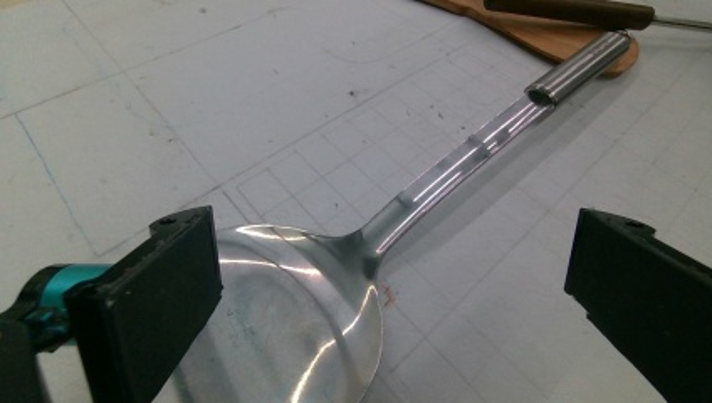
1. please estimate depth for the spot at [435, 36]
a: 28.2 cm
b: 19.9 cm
a
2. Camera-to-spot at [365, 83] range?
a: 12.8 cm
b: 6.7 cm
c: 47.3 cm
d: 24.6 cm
d
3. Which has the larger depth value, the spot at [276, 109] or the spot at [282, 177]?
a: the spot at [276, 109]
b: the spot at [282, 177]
a
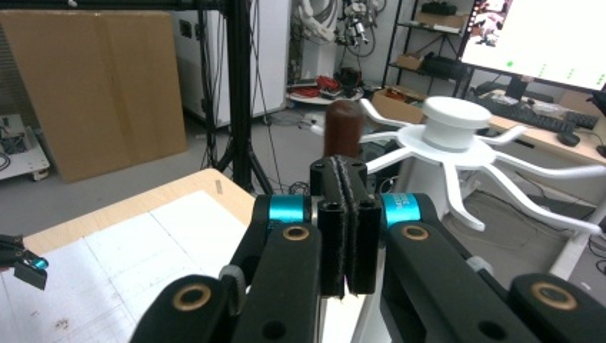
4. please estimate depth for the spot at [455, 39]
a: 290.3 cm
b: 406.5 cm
a
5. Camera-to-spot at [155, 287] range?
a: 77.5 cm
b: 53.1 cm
b
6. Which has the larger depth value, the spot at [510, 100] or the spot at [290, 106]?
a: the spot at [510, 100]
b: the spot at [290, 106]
b
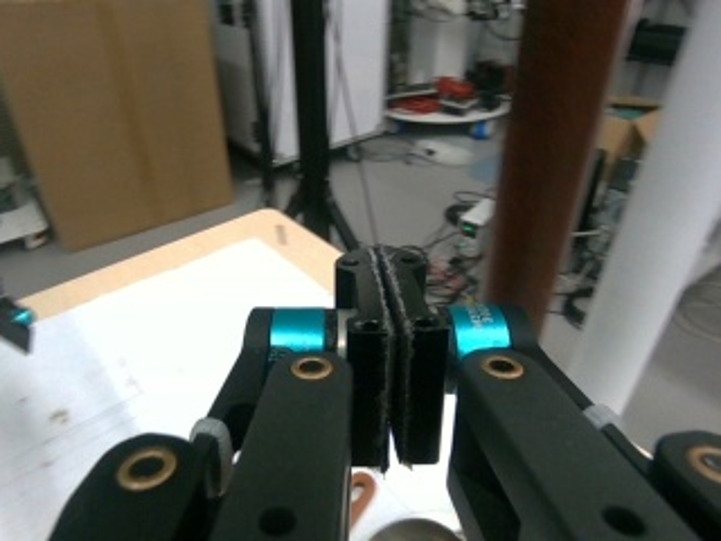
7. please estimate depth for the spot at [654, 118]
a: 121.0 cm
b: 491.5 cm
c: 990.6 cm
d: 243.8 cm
d
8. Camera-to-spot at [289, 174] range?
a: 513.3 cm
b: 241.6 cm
b
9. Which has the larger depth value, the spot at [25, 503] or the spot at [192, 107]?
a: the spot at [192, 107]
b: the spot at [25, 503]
a
